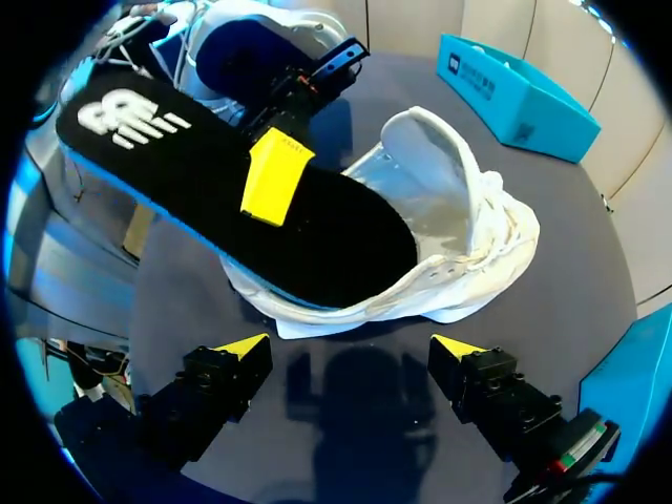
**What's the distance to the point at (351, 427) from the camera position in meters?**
0.158 meters.

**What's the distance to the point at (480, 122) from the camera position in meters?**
0.322 meters.

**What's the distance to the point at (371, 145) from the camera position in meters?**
0.292 meters.

